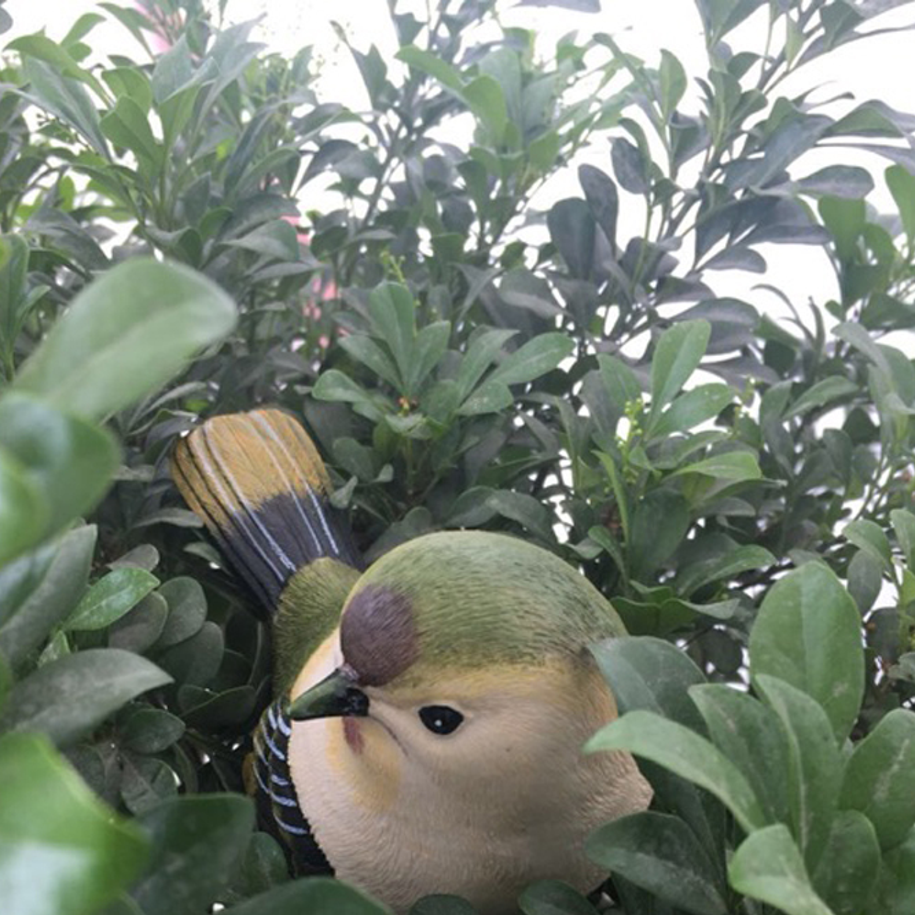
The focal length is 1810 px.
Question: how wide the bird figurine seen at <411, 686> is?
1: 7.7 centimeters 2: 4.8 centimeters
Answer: 1

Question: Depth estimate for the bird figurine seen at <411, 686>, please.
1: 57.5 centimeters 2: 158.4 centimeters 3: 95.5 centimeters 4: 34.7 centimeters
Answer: 4

